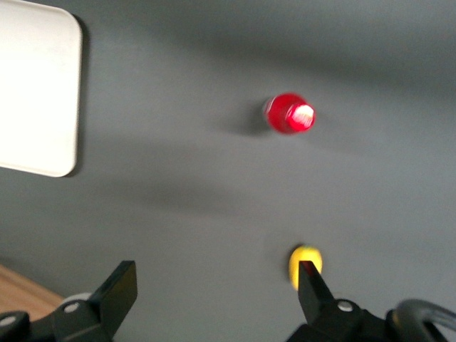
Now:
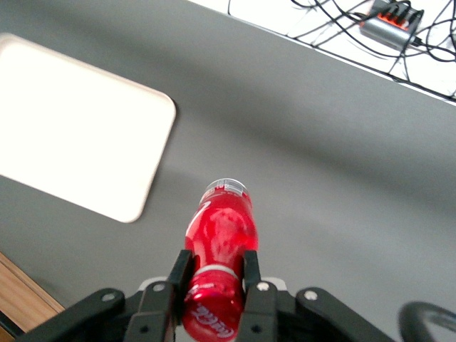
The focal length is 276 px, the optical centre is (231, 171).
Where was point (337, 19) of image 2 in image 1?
out of view
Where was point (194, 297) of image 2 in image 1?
moved
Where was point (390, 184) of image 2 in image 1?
[358, 72]
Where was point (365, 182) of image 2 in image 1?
[325, 73]
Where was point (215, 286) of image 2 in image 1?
moved
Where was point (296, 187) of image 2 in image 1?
[241, 95]
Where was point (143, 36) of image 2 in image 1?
out of view
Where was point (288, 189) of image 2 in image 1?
[232, 100]
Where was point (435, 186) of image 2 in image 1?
[415, 64]
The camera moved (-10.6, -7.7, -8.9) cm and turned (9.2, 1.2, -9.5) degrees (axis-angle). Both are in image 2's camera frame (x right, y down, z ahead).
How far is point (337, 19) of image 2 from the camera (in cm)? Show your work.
Match in image 1: out of view, so can't triangulate
Estimated depth ~ 50.8 cm
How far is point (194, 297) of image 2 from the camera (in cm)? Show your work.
Match in image 1: it moved, so can't triangulate
Estimated depth ~ 11.1 cm
